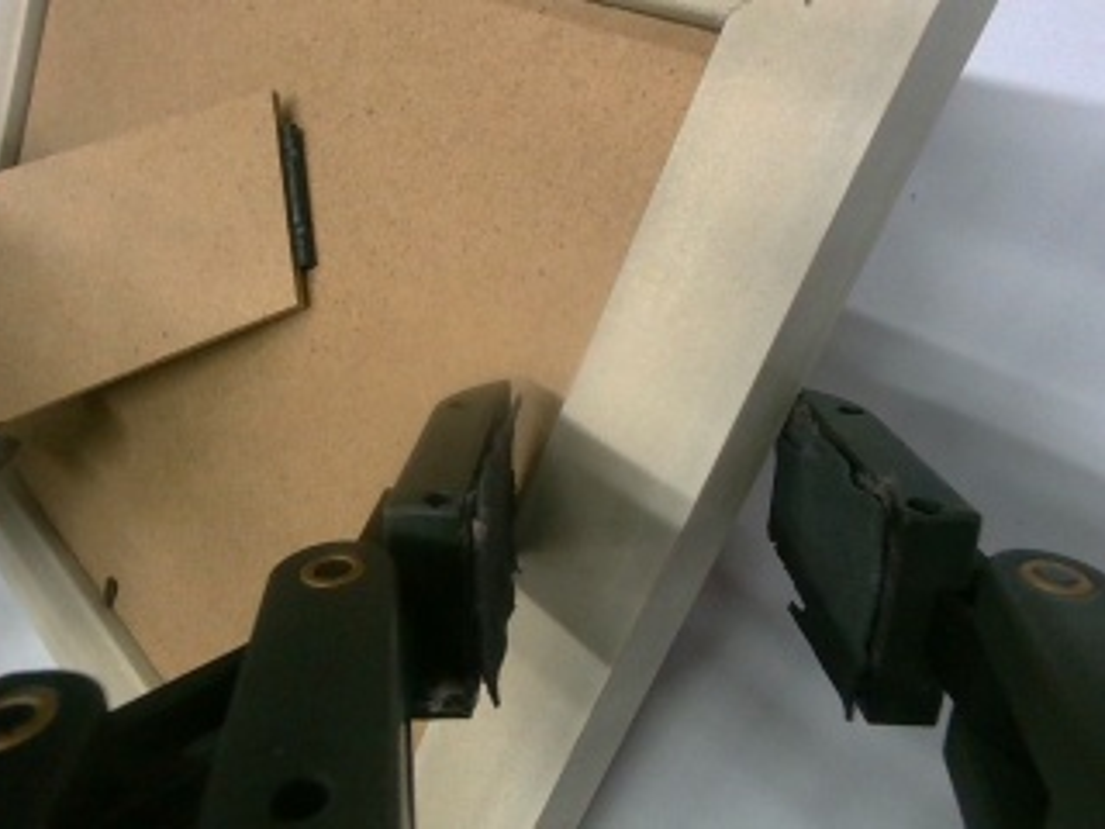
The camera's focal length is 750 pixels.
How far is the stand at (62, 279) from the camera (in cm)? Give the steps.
Actual span ≈ 4.8 cm
Edges: (27, 164), (95, 386)
Apparent span = √((95 - 27)² + (386 - 164)²) = 232 px
Distance = focal length × actual span / apparent span = 750 × 4.8 / 232 = 15.5 cm
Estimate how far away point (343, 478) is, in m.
0.147
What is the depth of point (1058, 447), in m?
0.129
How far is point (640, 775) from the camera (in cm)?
13.9
